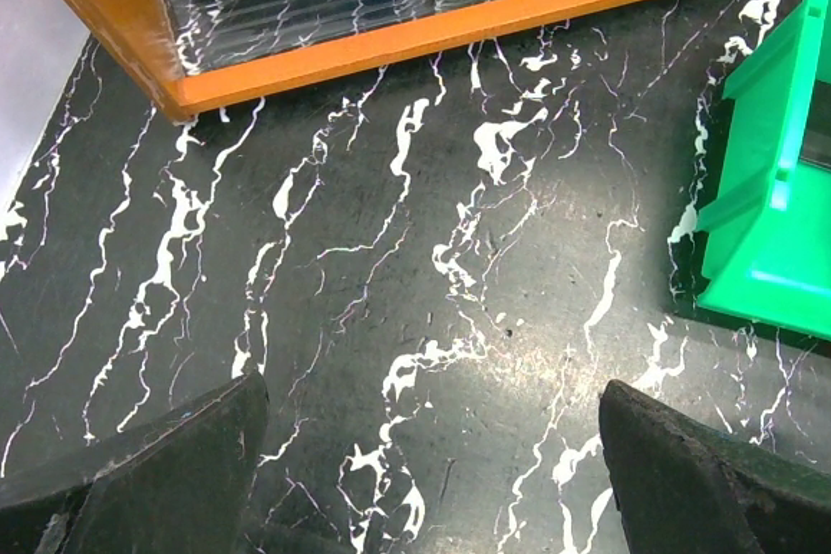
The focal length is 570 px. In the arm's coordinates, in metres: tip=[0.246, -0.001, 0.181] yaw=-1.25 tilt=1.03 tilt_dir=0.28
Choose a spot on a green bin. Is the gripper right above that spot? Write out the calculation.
Green bin: at (807, 244)
Spot straight below the gripper: (419, 402)
Offset right in the picture ≈ 0.235 m
Offset up in the picture ≈ 0.095 m
Picture right, in the arm's axes = (cos(yaw), sin(yaw)) = (cos(-1.25), sin(-1.25)) = (0.315, -0.949)
Picture up, in the arm's axes = (-sin(yaw), cos(yaw)) = (0.949, 0.315)
Move = offset right · picture right + offset up · picture up = 0.235 · (0.315, -0.949) + 0.095 · (0.949, 0.315) = (0.164, -0.193) m
Target = tip + move = (0.246, -0.001) + (0.164, -0.193) = (0.410, -0.194) m
Distance to move = √(0.164² + (-0.193)²) = 0.253 m
Lined up (within 0.02 m)? 0.253 ≥ 0.02, so no
